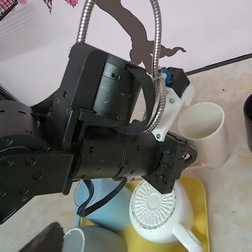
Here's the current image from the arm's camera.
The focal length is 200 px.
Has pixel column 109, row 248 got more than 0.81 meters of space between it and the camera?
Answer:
No.
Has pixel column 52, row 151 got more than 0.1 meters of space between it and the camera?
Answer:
Yes.
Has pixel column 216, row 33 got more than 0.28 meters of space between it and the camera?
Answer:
Yes.
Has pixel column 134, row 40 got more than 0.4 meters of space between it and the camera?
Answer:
Yes.
